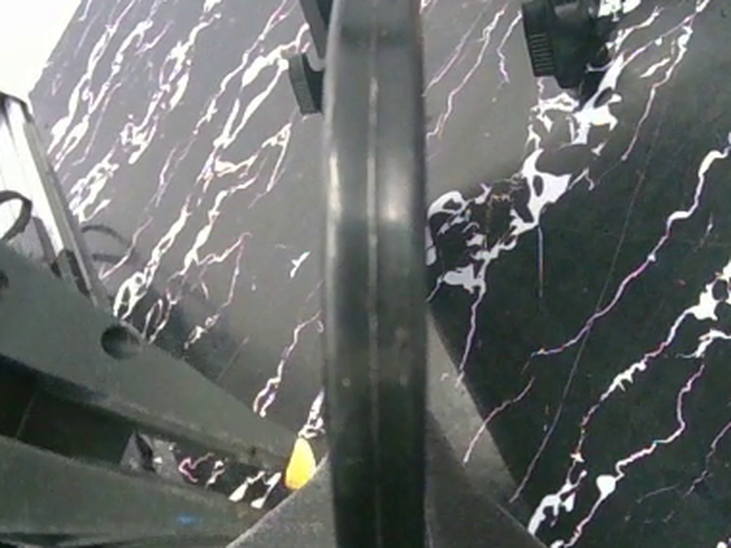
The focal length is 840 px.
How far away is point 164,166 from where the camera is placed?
584 millimetres

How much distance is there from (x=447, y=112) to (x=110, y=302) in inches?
11.51

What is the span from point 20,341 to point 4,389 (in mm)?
21

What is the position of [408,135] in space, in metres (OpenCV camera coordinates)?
(0.003, -0.010, 0.063)

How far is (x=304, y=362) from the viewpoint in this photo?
412 mm

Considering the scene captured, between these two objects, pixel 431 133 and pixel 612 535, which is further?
pixel 431 133

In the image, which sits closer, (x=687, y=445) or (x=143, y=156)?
(x=687, y=445)

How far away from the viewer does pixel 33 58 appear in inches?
33.13

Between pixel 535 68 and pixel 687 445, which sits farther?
pixel 535 68

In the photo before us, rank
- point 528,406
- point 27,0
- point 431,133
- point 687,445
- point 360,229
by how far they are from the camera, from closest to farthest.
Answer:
1. point 360,229
2. point 687,445
3. point 528,406
4. point 431,133
5. point 27,0

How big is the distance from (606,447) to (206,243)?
0.301 metres

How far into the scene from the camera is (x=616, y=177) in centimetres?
31.7

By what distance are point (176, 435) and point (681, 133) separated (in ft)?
0.691

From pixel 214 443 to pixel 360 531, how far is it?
145mm

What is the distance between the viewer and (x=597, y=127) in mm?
332

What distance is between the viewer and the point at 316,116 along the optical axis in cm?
47.3

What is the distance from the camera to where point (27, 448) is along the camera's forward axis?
18.0 centimetres

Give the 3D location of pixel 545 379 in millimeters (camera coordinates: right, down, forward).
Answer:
(68, 40, 310)

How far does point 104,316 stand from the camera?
0.638ft

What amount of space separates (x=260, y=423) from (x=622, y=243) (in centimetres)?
16.2

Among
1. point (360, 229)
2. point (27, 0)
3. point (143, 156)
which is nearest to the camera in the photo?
point (360, 229)

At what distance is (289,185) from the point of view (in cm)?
46.9

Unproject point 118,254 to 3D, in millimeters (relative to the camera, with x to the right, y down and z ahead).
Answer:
(-171, -13, 590)
